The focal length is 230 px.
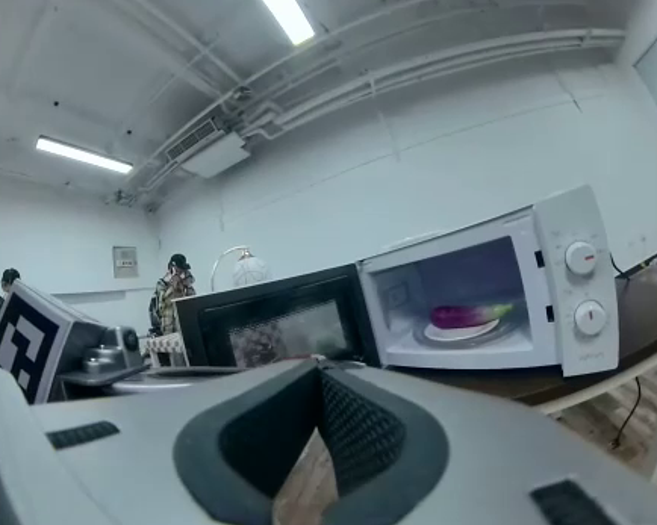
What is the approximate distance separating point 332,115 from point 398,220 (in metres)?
1.534

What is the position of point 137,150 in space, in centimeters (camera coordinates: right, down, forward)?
(-288.0, -163.8, 253.7)

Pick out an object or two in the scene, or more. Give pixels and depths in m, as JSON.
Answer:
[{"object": "eggplant", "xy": [471, 315], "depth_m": 0.395}]

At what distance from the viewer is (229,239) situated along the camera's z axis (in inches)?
124.19

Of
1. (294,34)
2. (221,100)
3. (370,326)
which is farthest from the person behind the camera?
(221,100)

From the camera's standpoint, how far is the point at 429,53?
5.566ft

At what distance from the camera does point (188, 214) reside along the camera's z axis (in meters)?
3.485

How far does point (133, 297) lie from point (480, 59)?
5.961 metres

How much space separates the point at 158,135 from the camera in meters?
2.449

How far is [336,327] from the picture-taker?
0.440 metres

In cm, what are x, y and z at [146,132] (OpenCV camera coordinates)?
(-252.6, -176.4, 231.3)

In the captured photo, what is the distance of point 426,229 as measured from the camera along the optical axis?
7.291 ft

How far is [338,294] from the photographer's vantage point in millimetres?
445

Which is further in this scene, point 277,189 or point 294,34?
point 277,189

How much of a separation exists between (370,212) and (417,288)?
1.901 metres

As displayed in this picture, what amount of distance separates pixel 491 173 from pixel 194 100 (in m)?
3.502

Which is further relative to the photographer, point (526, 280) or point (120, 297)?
point (120, 297)

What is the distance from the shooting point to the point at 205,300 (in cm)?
30.2
